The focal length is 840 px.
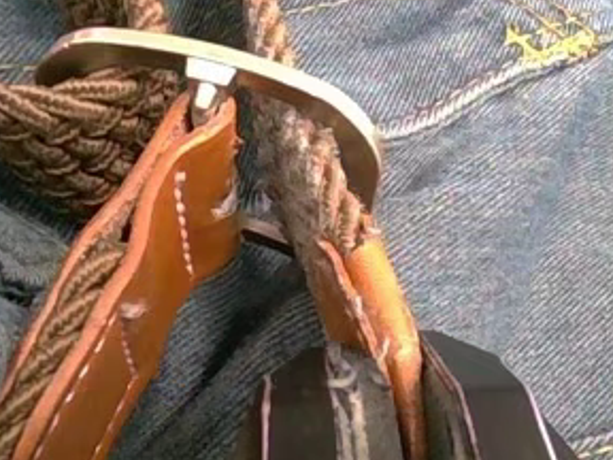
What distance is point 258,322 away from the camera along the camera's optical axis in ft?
0.390

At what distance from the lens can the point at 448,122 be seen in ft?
0.485

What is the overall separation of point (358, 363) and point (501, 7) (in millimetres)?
105

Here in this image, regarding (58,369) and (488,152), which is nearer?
(58,369)

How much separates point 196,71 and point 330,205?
2.2 centimetres

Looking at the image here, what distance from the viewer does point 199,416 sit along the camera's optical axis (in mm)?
111

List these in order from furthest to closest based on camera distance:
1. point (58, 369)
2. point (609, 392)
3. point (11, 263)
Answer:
point (609, 392) > point (11, 263) > point (58, 369)

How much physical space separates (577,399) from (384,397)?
0.198 feet

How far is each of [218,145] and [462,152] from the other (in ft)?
0.201

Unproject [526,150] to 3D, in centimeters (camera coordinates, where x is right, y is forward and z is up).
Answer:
(3.9, 14.9, 1.4)

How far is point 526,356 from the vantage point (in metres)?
0.129

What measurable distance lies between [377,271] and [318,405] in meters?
0.021

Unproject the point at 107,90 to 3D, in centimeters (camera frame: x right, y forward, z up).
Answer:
(-2.4, 10.4, 1.7)

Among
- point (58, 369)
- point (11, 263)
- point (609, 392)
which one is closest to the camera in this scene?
point (58, 369)

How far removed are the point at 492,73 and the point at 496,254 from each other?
3.8 centimetres

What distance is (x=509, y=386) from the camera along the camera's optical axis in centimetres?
7.6

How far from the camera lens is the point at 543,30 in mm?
164

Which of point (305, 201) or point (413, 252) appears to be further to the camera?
point (413, 252)

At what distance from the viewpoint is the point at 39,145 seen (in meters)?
0.103

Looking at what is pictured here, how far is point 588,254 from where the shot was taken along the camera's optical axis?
0.465 feet

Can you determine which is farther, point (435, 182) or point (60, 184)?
point (435, 182)

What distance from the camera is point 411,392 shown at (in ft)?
0.269

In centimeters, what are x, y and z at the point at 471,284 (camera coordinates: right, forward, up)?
(2.6, 13.1, -0.9)
